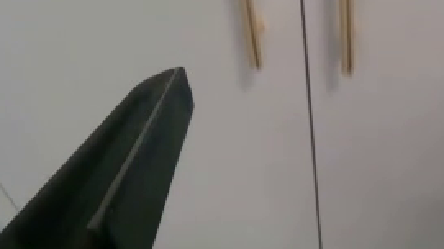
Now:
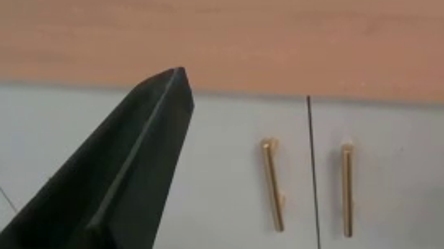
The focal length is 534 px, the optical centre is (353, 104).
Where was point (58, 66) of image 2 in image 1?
out of view
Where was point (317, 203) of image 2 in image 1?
[304, 28]
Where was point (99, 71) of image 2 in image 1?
out of view
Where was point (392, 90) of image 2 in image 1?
out of view
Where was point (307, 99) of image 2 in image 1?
out of view
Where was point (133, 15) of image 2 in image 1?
out of view
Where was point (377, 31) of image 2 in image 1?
out of view
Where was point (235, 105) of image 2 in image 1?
out of view
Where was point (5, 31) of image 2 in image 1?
out of view
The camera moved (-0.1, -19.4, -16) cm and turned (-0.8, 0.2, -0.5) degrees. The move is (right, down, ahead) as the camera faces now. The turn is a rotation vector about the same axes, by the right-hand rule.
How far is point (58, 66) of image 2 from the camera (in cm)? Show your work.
Same point in image 1: out of view, so can't triangulate
Depth by eye ≈ 51.5 cm
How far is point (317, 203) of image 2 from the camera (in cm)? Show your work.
Same point in image 1: (304, 28)
Lens distortion: small
With the camera's turn undone = (304, 28) rotated by (0.8, -0.2, 0.5) degrees = (303, 20)
Disparity in y = 20 - 203 = -183 px
Pixels from centre = 20 - 104 = -84 px
Depth = (focal length · move down - pixels from centre · move ahead) / disparity = (534 · (-19.4) - (-84) · (-16)) / (-183) = (-10359.6 - 1344) / (-183) = -11703.6 / (-183) = 64.0 cm
